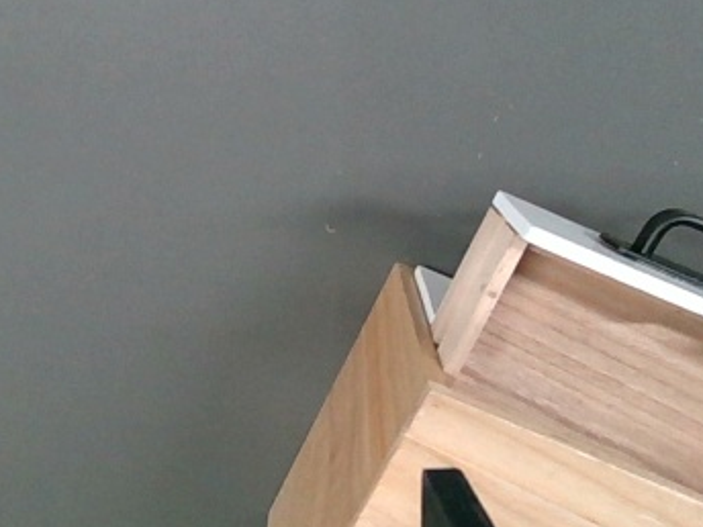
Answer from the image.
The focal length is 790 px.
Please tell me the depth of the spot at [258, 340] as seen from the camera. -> Roughly 64.9 centimeters.
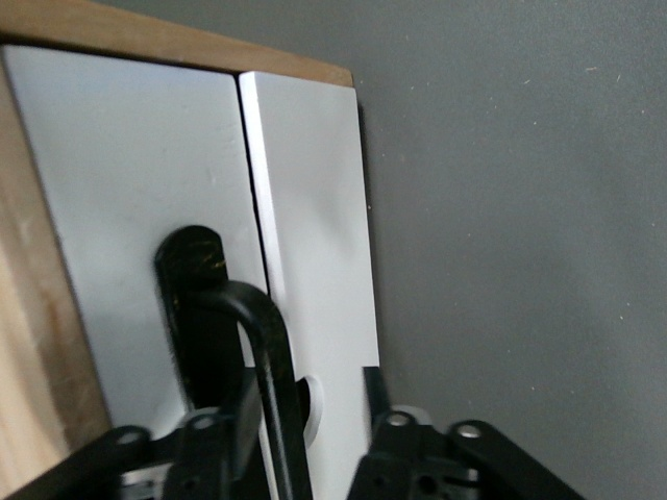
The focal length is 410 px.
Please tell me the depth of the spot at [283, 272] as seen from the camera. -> Roughly 18.1 centimeters.
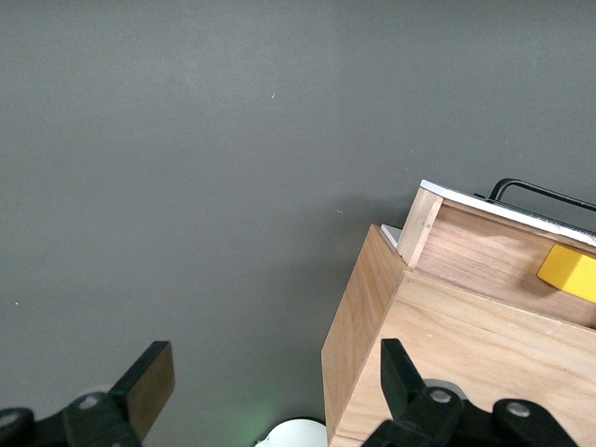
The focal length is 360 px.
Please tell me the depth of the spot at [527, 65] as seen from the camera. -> Roughly 52.6 centimeters.
